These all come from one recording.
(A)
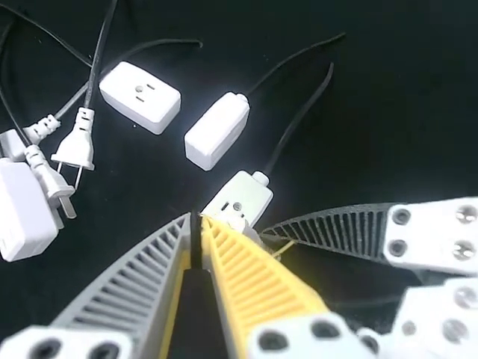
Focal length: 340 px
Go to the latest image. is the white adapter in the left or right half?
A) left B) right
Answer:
A) left
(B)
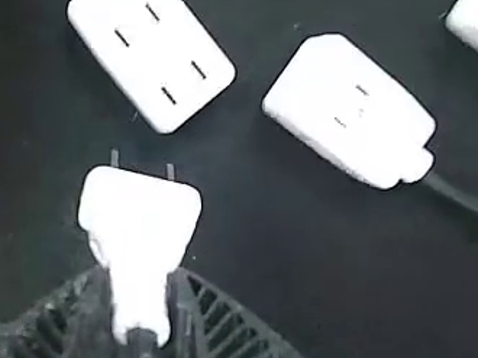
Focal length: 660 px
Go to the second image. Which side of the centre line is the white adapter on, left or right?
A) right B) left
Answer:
A) right
